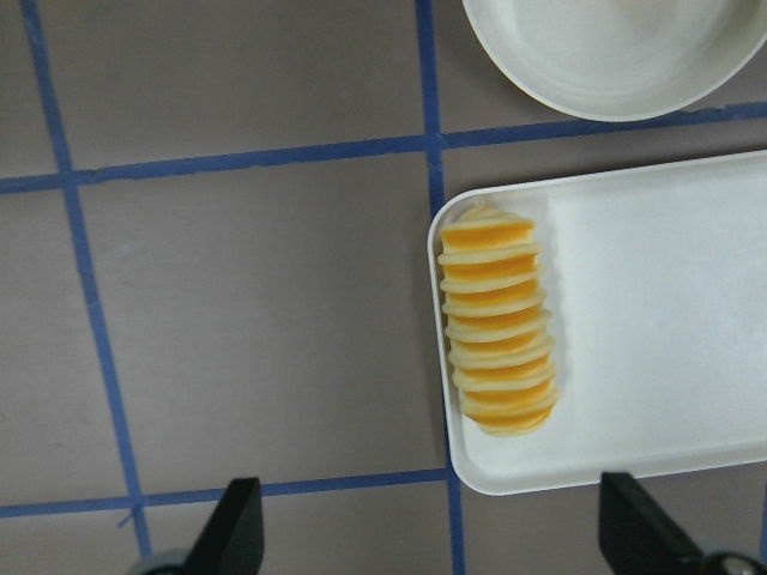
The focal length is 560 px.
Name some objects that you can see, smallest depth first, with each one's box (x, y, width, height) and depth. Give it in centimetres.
- white bowl: [464, 0, 303, 121]; 34.0 cm
- yellow ridged toy food: [437, 205, 121, 231]; 34.6 cm
- white rectangular tray: [428, 152, 339, 343]; 37.5 cm

